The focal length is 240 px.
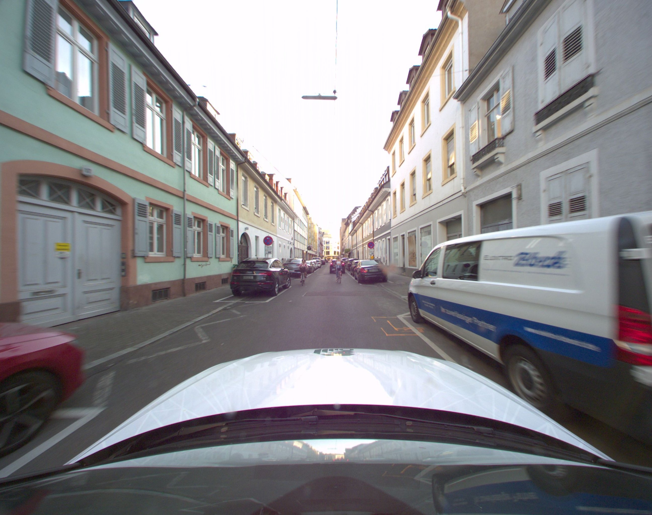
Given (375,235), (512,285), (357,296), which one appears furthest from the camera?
(375,235)

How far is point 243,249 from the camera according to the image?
688 inches

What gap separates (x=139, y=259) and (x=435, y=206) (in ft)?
42.6

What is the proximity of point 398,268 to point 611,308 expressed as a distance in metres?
19.1

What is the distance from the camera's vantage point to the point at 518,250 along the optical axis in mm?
2560

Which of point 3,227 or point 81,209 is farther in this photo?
point 81,209

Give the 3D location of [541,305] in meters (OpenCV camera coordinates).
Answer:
(1.90, 0.44, 2.19)

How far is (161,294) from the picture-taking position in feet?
28.4

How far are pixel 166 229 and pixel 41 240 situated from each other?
3.89 meters

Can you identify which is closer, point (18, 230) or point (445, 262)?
point (445, 262)

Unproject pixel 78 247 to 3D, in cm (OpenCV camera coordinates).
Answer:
(-620, -21, 599)

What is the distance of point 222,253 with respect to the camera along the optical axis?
14264 mm

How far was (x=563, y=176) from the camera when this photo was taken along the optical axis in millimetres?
5798

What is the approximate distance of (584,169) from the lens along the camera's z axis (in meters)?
5.33

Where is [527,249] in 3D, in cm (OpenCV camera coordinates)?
(197, -7, 243)

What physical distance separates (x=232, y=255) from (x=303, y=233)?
36854 mm

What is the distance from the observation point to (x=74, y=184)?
5.93 metres

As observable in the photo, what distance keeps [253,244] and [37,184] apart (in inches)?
536

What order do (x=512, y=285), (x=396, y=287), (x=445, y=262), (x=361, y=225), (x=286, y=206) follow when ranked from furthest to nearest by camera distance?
(x=361, y=225), (x=286, y=206), (x=396, y=287), (x=445, y=262), (x=512, y=285)

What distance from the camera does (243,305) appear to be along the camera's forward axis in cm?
841

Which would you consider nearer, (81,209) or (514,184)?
(81,209)

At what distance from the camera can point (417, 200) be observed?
1568 centimetres

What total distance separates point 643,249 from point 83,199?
37.1ft
